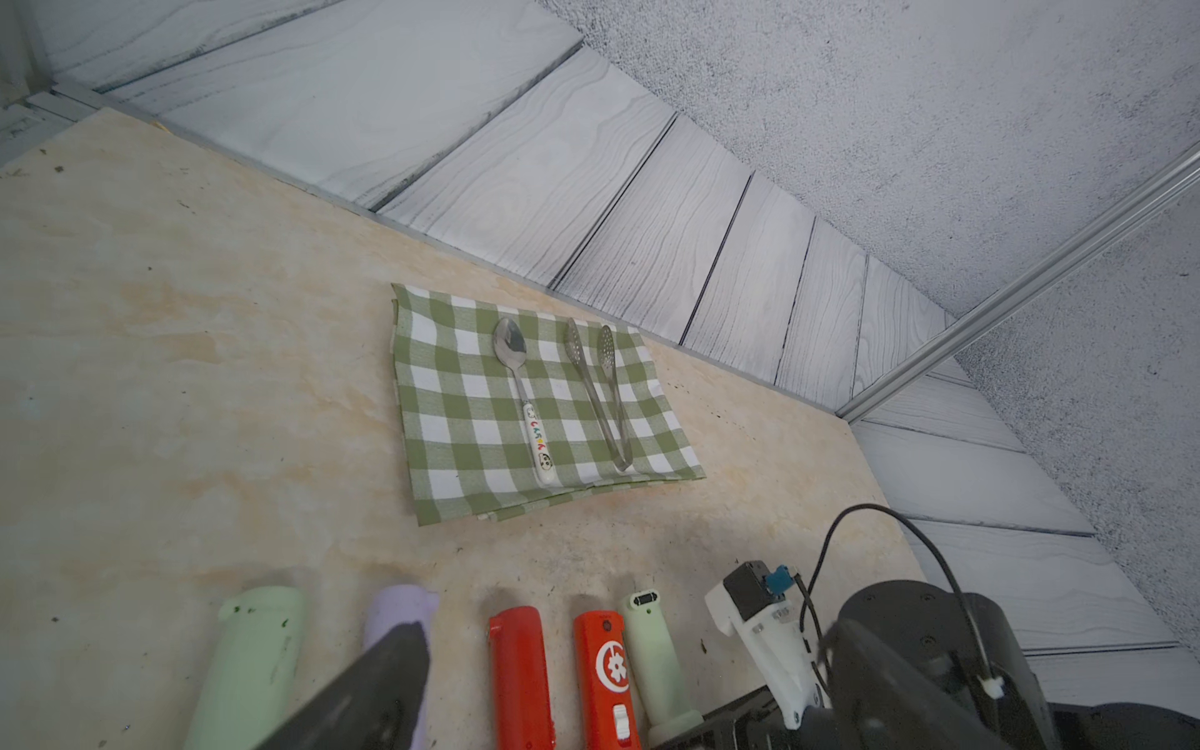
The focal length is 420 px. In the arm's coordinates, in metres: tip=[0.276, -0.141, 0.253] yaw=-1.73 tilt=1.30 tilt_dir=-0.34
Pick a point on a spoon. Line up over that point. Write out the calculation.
Spoon: pixel (506, 337)
Going straight down, the gripper lands: below the picture
Error right in the picture ≈ -0.007 m
Error up in the picture ≈ 0.319 m
Picture right, in the arm's axes = (cos(yaw), sin(yaw)) = (cos(-1.73), sin(-1.73)) = (-0.159, -0.987)
Picture up, in the arm's axes = (-sin(yaw), cos(yaw)) = (0.987, -0.159)
Move = error right × picture right + error up × picture up = -0.007 × (-0.159, -0.987) + 0.319 × (0.987, -0.159) = (0.316, -0.044) m
Goal = tip + move = (0.276, -0.141) + (0.316, -0.044) = (0.592, -0.185) m
Length of the move = √(0.316² + (-0.044)²) = 0.319 m
Lined up before moving (within 0.02 m)? 0.319 ≥ 0.02, so no
